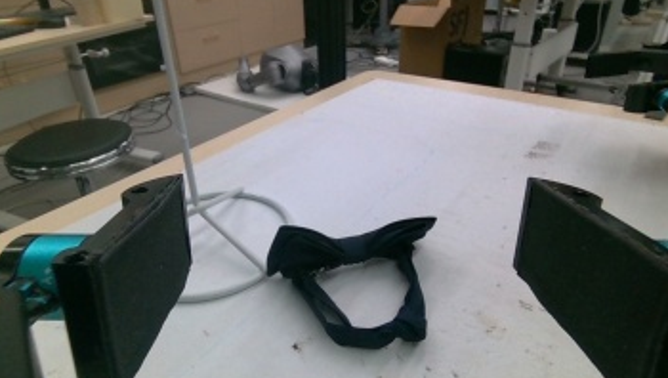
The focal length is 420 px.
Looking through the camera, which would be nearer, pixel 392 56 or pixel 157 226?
pixel 157 226

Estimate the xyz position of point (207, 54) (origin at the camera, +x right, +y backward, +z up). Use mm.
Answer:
(-891, -2827, 942)

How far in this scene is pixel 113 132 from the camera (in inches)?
43.17

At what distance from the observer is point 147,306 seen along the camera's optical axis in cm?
7.6

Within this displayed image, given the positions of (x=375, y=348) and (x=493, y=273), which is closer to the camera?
(x=375, y=348)

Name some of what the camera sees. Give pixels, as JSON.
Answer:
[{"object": "dark bow tie", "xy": [355, 273]}]

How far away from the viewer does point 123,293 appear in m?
0.067

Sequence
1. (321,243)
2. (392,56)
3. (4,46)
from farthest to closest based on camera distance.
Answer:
(392,56), (4,46), (321,243)

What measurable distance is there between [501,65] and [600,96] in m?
0.676

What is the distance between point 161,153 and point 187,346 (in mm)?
1695

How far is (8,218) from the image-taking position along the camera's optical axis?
4.450 ft

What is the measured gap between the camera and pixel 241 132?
1.867ft

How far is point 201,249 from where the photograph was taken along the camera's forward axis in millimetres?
322

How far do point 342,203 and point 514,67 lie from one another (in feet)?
6.164

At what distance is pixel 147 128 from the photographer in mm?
2193

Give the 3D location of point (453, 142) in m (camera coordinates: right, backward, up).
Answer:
(0.135, -0.478, 0.053)

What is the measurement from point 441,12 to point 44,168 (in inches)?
75.40

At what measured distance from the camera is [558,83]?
2.402 m
